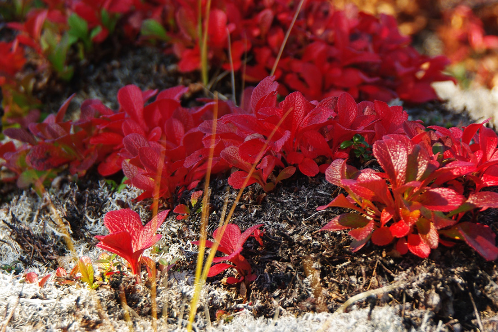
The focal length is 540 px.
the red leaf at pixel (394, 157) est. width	1.8 centimeters
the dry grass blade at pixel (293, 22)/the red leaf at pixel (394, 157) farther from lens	the dry grass blade
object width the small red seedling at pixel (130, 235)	4.4 centimeters
